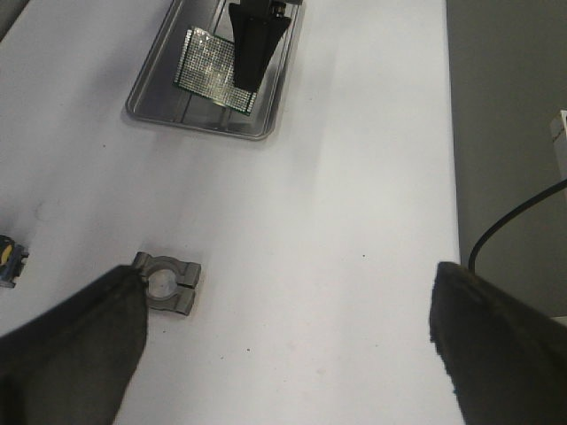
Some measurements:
Say how far the point at (214, 104) is from the point at (453, 367). Measure in cm. Digits only.
37.4
Find which of the point at (214, 104) and the point at (453, 367) lies farther from the camera.
point at (214, 104)
What is the distance between the camera and the point at (80, 350)? Measure in cm. Digits only.
7.7
How far away from the viewer does the point at (200, 359) sit? Measure in cm. Digits only.
31.9
Depth to the point at (305, 58), please. Measure in cm. Digits only.
47.9
How far away does the point at (122, 257) sit from the point where this was shot? Measure in cm. Digits only.
35.3
camera to the point at (243, 367) distance pls
Measure in cm. Digits only.
31.8
